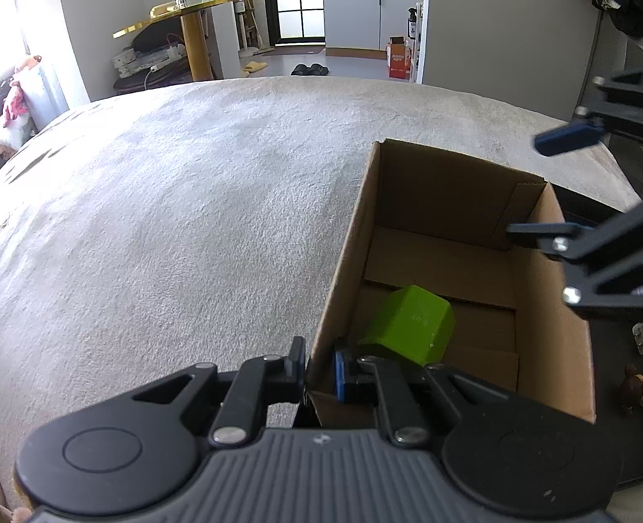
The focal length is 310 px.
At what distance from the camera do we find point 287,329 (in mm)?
223

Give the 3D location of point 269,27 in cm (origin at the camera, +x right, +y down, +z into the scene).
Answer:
(-49.9, -226.2, 232.2)

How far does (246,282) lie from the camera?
0.252 m

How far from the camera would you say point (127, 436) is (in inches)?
1.91

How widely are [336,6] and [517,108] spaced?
209.5 centimetres

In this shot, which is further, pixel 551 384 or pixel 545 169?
pixel 545 169

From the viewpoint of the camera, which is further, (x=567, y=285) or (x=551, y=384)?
(x=551, y=384)

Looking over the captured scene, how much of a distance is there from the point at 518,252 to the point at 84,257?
1.496ft

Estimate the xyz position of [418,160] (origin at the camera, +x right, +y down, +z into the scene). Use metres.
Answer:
(0.072, -0.075, 0.213)

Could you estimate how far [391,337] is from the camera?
15.6 cm

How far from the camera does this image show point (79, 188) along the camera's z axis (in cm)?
39.1

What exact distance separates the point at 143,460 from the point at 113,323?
9.68 inches

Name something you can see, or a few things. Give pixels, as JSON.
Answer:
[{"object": "box", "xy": [345, 251]}]

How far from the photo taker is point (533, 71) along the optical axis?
98.1 cm

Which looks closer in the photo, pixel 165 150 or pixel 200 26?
pixel 165 150

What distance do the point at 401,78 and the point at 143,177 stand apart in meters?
1.868

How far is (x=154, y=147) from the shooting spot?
0.440 metres

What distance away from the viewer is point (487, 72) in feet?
3.565
